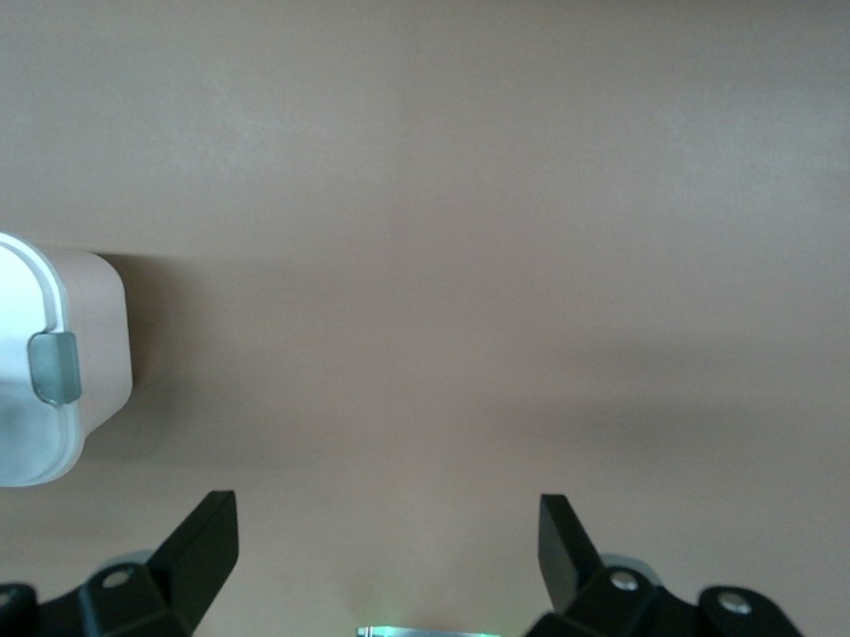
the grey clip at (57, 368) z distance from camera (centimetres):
44.5
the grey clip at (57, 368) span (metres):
0.066
